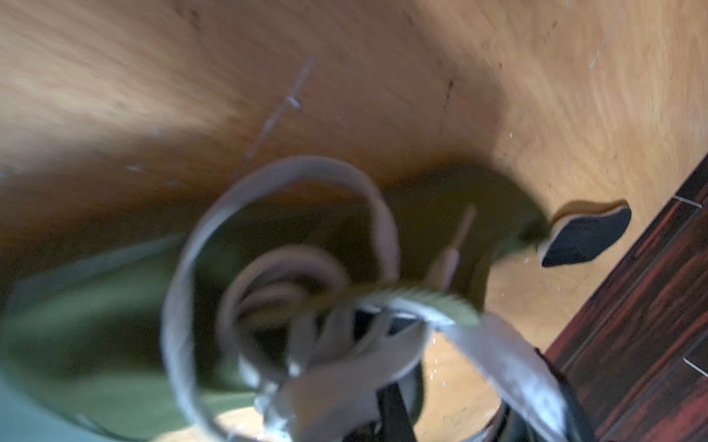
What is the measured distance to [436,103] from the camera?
152mm

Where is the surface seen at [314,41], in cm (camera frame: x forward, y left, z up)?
(11.3, 1.5, 6.5)

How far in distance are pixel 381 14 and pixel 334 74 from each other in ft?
0.096

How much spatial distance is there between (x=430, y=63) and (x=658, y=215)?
2.117ft

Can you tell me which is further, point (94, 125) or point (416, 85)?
point (416, 85)

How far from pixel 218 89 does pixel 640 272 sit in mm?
724

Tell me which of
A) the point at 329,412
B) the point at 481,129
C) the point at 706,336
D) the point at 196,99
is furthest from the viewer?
the point at 706,336

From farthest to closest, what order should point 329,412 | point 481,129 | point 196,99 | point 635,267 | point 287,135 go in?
1. point 635,267
2. point 481,129
3. point 287,135
4. point 196,99
5. point 329,412

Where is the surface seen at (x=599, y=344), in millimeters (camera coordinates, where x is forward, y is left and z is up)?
(531, -490, -230)

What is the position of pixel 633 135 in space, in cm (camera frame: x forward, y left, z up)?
(28.6, -29.7, 8.5)

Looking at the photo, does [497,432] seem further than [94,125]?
Yes

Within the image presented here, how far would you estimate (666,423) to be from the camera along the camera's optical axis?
1.462 ft

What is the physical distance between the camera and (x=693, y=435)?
16.54 inches

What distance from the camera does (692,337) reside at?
0.442m

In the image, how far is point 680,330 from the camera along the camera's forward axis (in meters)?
0.452

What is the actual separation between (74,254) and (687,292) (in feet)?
2.518

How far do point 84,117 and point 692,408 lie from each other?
2.592ft

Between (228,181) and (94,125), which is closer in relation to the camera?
(94,125)

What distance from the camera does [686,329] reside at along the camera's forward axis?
44.9 centimetres

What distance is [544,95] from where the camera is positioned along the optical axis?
189 mm

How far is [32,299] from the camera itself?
105 millimetres

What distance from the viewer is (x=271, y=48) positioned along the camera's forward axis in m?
0.108
